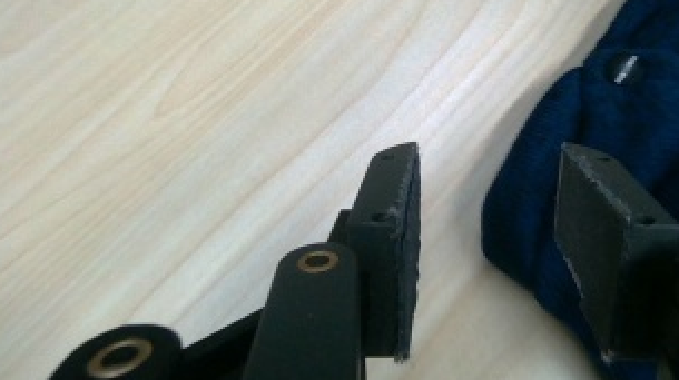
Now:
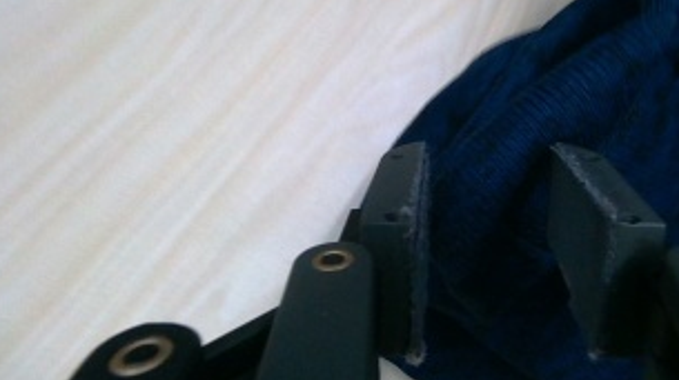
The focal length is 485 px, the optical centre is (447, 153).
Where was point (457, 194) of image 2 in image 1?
moved
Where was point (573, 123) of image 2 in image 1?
moved
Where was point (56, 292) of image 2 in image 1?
out of view
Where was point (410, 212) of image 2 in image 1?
on the gripper
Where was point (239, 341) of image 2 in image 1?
on the gripper
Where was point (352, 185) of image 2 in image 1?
hidden
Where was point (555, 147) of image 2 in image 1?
moved
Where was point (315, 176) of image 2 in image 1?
hidden
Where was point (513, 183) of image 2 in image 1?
moved
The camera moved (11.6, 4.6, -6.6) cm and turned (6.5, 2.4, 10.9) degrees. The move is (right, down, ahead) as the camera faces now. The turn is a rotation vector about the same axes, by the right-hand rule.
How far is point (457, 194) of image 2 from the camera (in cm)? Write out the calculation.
Match in image 1: it moved, so can't triangulate
Depth by eye: about 11.5 cm
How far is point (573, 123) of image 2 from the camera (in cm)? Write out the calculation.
Match in image 1: it moved, so can't triangulate
Depth by eye: about 11.8 cm
